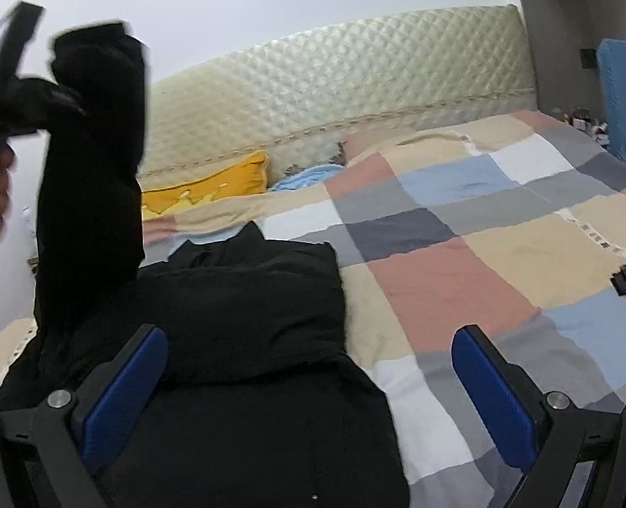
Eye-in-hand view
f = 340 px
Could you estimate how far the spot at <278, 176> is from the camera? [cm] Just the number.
122.6
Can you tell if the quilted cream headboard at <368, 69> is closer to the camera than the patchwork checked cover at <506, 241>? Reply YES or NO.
NO.
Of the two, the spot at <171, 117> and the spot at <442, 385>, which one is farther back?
spot at <171, 117>
